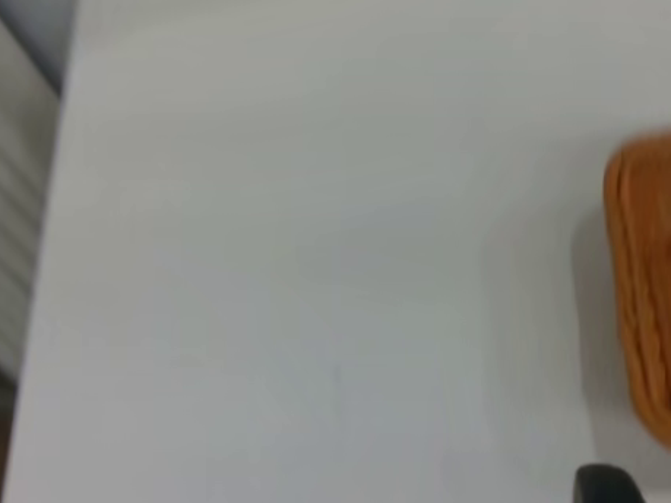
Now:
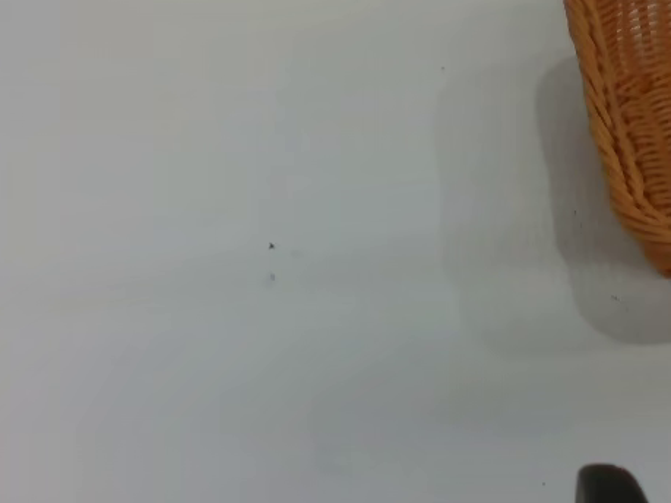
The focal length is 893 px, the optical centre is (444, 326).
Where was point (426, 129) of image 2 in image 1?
[473, 270]
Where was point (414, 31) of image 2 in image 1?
[467, 171]
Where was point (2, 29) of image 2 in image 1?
[98, 142]
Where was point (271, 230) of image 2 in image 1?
[336, 359]
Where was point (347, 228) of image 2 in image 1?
[402, 362]
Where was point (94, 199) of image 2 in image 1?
[184, 319]
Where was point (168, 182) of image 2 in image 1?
[249, 306]
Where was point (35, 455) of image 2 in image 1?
out of view
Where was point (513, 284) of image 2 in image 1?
[543, 426]
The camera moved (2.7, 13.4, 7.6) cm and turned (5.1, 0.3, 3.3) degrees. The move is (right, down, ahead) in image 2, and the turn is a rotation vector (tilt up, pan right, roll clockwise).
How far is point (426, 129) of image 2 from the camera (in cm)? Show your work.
In image 1: (473, 270)
Lens distortion: small
Corrected for the turn = (473, 270) rotated by (-5.1, -0.3, -3.3) degrees = (467, 348)
Parallax in y = 348 - 129 = 219 px
Pixels from centre = 348 - 326 = 22 px
Depth = (focal length × move down - pixels from centre × move ahead) / parallax = (893 × 13.4 - 22 × 7.6) / 219 = (11966.2 - 167.2) / 219 = 11799 / 219 = 53.9 cm
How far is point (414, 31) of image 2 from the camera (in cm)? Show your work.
In image 1: (467, 171)
Lens distortion: small
Corrected for the turn = (467, 171) rotated by (-5.1, -0.3, -3.3) degrees = (456, 251)
Parallax in y = 251 - 31 = 220 px
Pixels from centre = 251 - 326 = -75 px
Depth = (focal length × move down - pixels from centre × move ahead) / parallax = (893 × 13.4 - (-75) × 7.6) / 220 = (11966.2 - (-570)) / 220 = 12536.2 / 220 = 57.0 cm
